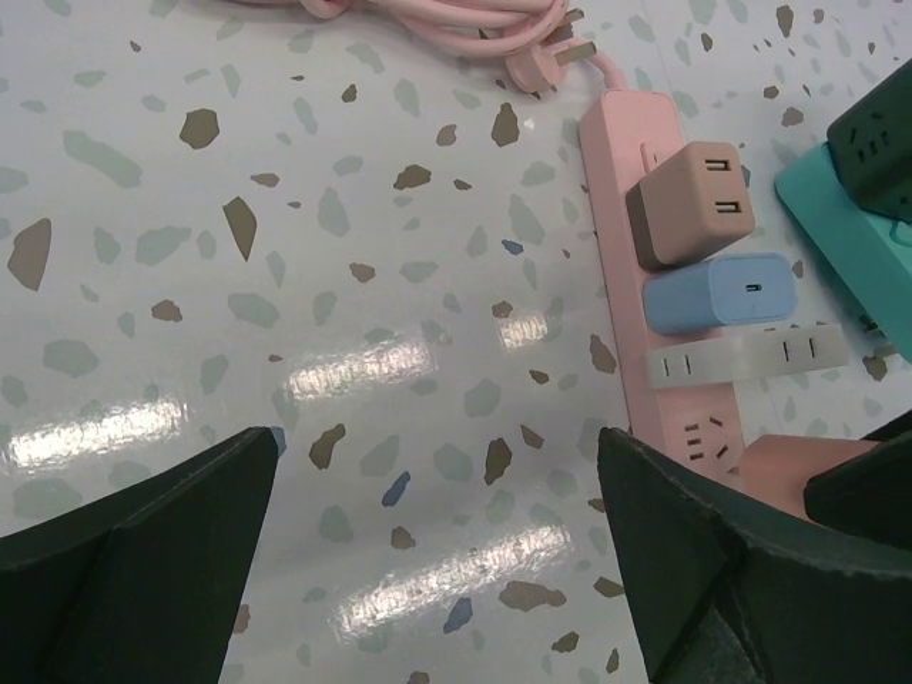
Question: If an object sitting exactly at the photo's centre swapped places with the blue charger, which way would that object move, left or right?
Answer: right

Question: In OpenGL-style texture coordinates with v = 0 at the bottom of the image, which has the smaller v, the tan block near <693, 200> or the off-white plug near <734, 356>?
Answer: the off-white plug

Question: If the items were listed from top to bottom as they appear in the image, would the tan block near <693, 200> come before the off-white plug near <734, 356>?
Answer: yes

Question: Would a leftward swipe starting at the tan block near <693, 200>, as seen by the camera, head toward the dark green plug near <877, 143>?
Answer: no

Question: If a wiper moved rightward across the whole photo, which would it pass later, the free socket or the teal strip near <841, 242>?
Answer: the teal strip

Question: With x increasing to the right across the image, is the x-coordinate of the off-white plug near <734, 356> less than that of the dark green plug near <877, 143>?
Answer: yes

